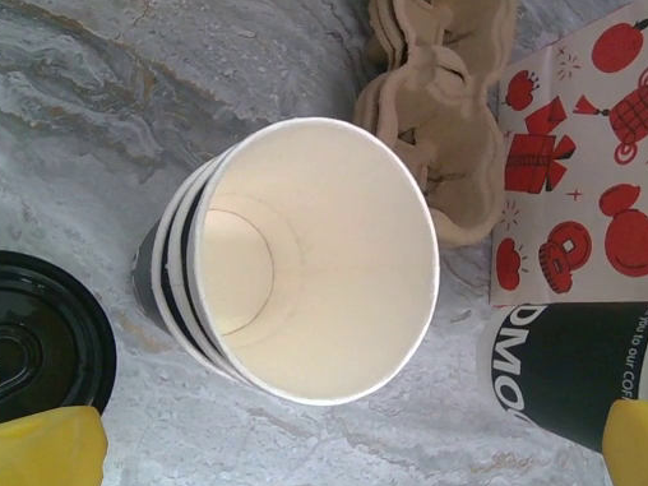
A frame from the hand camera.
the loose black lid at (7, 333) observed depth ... 0.205 m
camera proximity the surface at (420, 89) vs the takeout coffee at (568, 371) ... the takeout coffee at (568, 371)
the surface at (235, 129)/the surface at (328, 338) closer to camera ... the surface at (328, 338)
